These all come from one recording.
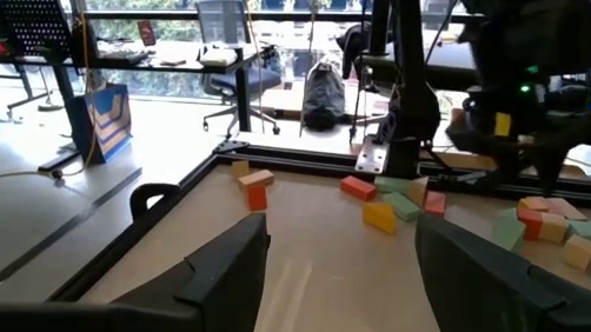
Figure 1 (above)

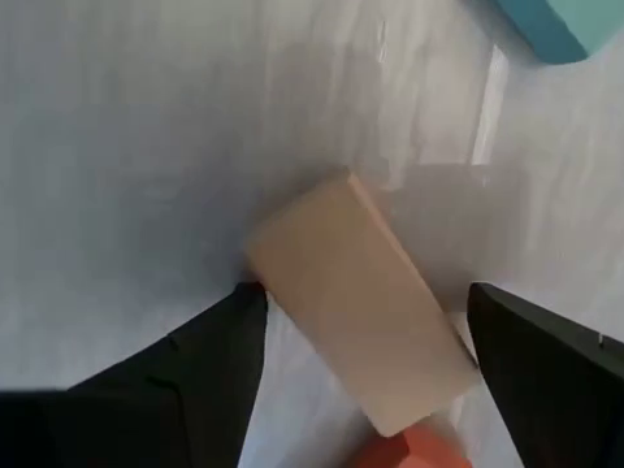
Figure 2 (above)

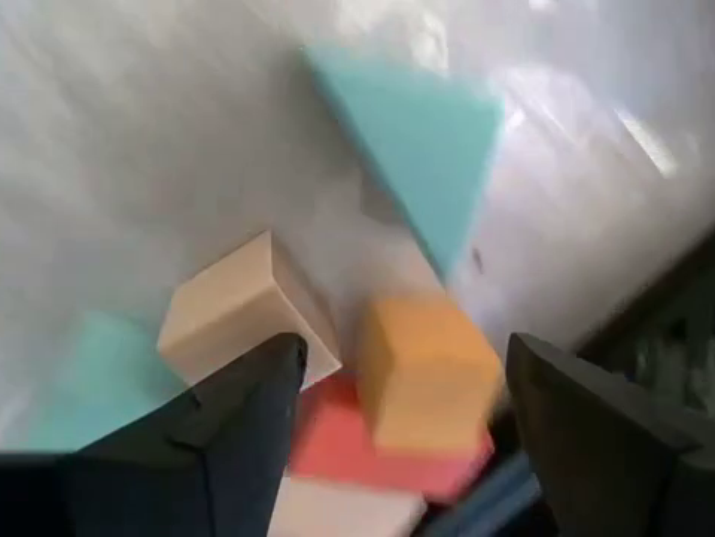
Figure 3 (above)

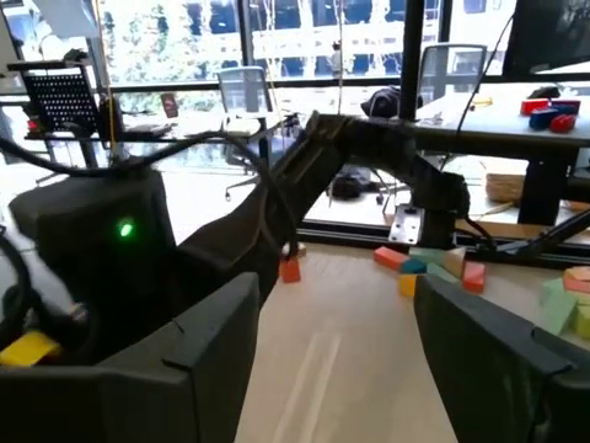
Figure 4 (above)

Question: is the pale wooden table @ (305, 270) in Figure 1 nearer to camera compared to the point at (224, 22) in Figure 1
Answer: yep

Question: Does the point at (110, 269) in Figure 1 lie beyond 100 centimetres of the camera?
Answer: nope

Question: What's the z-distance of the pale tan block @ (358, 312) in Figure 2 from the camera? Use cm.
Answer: 10 centimetres

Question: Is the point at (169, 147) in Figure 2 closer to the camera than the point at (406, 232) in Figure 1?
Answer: yep

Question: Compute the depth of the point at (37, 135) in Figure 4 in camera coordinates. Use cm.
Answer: 241 centimetres

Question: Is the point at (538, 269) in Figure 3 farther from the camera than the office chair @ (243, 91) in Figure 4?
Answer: nope

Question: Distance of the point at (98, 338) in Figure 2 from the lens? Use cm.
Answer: 12 centimetres

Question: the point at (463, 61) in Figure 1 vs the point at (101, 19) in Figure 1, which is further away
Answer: the point at (101, 19) in Figure 1

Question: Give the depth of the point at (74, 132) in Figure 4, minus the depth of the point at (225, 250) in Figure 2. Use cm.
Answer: 222 centimetres

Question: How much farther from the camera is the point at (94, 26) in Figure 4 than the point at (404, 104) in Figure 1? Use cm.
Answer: 274 centimetres

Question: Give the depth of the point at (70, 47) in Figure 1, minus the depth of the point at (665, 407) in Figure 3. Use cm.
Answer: 209 centimetres

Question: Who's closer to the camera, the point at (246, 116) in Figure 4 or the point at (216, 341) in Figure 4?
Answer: the point at (216, 341) in Figure 4

